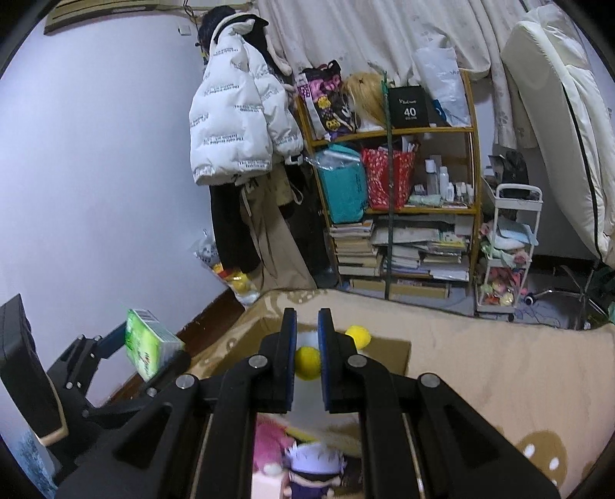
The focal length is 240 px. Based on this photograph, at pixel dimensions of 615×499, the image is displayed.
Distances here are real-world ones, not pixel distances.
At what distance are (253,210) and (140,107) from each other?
0.823 m

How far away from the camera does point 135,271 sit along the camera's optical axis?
3.015 ft

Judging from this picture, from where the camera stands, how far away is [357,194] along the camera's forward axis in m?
0.932

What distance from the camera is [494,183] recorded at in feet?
2.165

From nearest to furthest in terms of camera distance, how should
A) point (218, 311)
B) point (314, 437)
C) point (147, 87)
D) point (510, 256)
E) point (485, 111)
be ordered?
point (314, 437) < point (510, 256) < point (485, 111) < point (147, 87) < point (218, 311)

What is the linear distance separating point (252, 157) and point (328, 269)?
73.8cm

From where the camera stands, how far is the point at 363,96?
0.758m

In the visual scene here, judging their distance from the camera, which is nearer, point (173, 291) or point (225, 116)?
point (225, 116)

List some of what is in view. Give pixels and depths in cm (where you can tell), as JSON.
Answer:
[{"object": "tissue pack", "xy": [148, 347], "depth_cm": 14.4}, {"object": "white-haired doll", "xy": [311, 468]}, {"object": "white trolley", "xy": [507, 246], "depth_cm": 62.6}]

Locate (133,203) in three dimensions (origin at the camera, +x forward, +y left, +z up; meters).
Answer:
(0.879, 0.808, 0.243)

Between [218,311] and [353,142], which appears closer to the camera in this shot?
[353,142]

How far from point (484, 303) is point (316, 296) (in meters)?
0.762

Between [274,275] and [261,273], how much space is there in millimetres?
79

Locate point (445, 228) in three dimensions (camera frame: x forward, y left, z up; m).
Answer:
(0.929, -0.622, 0.120)

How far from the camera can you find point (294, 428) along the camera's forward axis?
23.9 centimetres

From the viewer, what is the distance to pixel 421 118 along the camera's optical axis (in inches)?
27.33

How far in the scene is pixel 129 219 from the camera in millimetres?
871

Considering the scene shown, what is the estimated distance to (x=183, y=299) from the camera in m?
1.143
